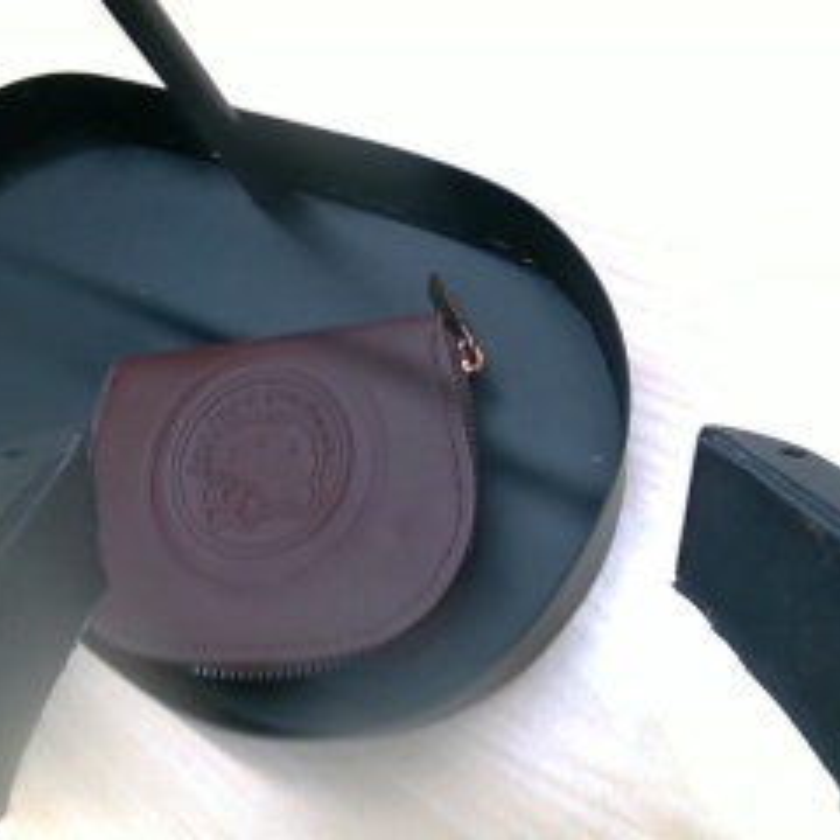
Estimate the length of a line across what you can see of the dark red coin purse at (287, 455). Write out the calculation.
True size ≈ 8.2 cm
Opposite edges: (287, 337), (287, 673)
Size in pixels = 673 - 337 = 336 px
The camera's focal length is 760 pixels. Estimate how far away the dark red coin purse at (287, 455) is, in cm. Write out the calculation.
Distance = focal length * true size / size in pixels = 760 * 8.2 / 336 = 18.5 cm
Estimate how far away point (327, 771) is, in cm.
18.1
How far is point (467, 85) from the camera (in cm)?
25.2
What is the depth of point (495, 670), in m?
0.167
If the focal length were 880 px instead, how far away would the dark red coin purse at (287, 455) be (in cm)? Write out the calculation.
Distance = focal length * true size / size in pixels = 880 * 8.2 / 336 = 21.5 cm
